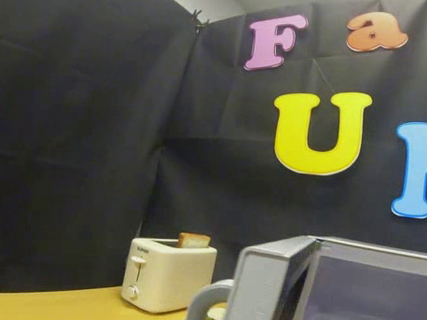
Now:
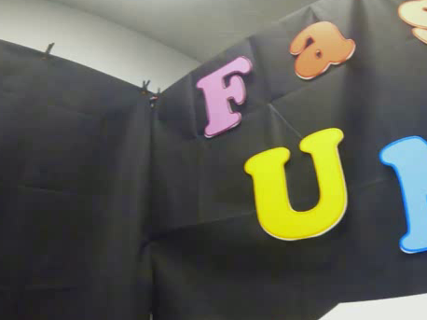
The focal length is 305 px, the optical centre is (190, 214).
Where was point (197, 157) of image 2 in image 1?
[230, 82]
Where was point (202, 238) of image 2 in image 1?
[213, 154]
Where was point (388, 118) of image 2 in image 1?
[413, 103]
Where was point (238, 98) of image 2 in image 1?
[285, 46]
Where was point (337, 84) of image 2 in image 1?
[380, 63]
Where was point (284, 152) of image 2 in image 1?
[315, 99]
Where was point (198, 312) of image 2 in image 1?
[190, 219]
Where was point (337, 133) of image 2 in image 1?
[366, 99]
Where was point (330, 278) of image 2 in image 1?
[321, 215]
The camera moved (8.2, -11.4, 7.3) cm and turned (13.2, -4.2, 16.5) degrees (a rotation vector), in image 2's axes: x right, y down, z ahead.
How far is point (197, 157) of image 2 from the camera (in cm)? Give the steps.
In image 1: (230, 82)
Lens distortion: too large to triangulate
Depth by eye ~ 108.1 cm
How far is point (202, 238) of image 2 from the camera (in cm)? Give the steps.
In image 1: (213, 154)
Lens distortion: too large to triangulate
Depth by eye ~ 99.7 cm
